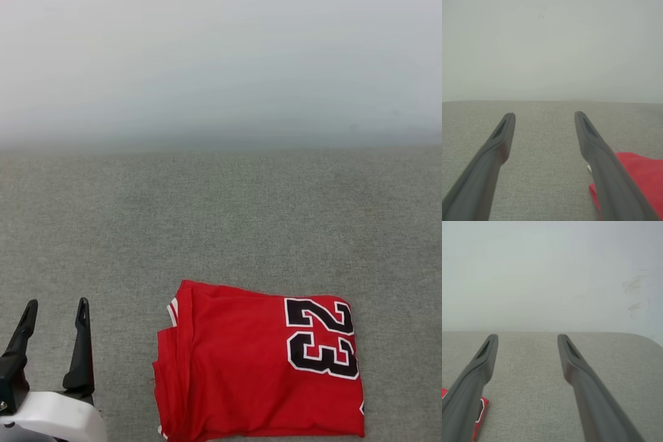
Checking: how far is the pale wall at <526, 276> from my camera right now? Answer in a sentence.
Relative to the camera, the pale wall at <526, 276> sits at a depth of 583 millimeters.
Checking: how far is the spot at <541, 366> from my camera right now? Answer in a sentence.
Relative to the camera, the spot at <541, 366> sits at a depth of 345 millimeters.
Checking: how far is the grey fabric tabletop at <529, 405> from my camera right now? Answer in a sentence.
Relative to the camera, the grey fabric tabletop at <529, 405> sits at a depth of 262 millimeters.
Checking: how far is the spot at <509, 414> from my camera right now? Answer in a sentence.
Relative to the camera, the spot at <509, 414> sits at a depth of 244 millimeters.
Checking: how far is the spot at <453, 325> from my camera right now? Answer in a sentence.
Relative to the camera, the spot at <453, 325> sits at a depth of 679 millimeters.
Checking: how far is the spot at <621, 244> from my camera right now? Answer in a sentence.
Relative to the camera, the spot at <621, 244> sits at a depth of 547 millimeters.
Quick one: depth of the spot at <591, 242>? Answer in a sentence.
The distance from the camera to the spot at <591, 242> is 540 millimeters.
